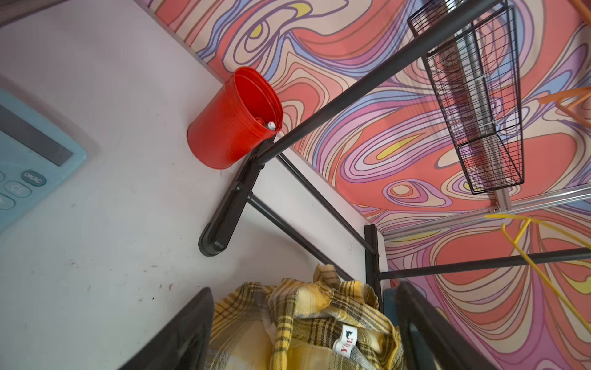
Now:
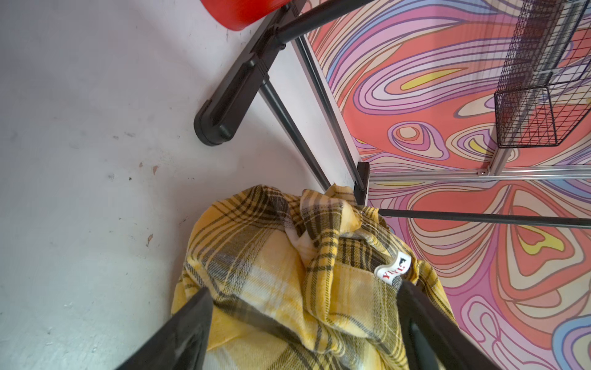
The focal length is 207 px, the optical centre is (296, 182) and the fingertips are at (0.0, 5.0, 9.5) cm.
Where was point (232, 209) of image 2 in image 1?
[226, 307]
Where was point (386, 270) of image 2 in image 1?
[341, 344]
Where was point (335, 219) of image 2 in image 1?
[289, 307]
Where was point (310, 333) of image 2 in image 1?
out of view
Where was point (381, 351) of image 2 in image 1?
out of view
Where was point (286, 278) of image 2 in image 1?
[255, 363]
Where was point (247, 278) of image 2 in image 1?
[225, 367]
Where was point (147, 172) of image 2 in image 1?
[165, 290]
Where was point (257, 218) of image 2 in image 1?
[245, 312]
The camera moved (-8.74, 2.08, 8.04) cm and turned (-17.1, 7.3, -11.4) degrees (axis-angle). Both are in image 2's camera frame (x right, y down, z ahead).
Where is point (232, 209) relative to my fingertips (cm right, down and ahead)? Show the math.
In image 1: (226, 307)
Lens distortion: small
Corrected for the turn = (226, 307) rotated by (17.1, -7.3, 11.4) degrees = (189, 221)
Disparity in x = 189 - 232 = -43 px
Pixels from centre = 189 - 296 = -107 px
Depth = (focal length * move right - pixels from centre * move ahead) / disparity = (207 * (-8.74) - (-107) * 8.04) / (-43) = (-1809.18 - (-860.28)) / (-43) = -948.9 / (-43) = 22.1 cm
Right of the camera = (x - centre x) * depth / focal length = (232 - 296) * 22.1 / 207 = -6.8 cm
Down from the camera = (y - centre y) * depth / focal length = (209 - 182) * 22.1 / 207 = 2.9 cm
Offset = (right, down, depth) - fingertips = (-6.8, 2.9, 22.1) - (0.0, 5.0, 9.5) = (-6.8, -2.1, 12.6) cm
If I closed now, would that point be between the fingertips? no
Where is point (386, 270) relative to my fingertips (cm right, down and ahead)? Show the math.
In image 1: (341, 344)
Lens distortion: small
Corrected for the turn = (341, 344) rotated by (17.1, -7.3, 11.4) degrees = (287, 263)
Disparity in x = 287 - 386 = -99 px
Pixels from centre = 287 - 296 = -9 px
Depth = (focal length * move right - pixels from centre * move ahead) / disparity = (207 * (-8.74) - (-9) * 8.04) / (-99) = (-1809.18 - (-72.36)) / (-99) = -1736.82 / (-99) = 17.5 cm
Right of the camera ≈ 7.7 cm
Down from the camera ≈ 7.0 cm
Offset = (right, down, depth) - fingertips = (7.7, 7.0, 17.5) - (0.0, 5.0, 9.5) = (7.7, 2.0, 8.0) cm
If I closed now, would that point be between the fingertips? no
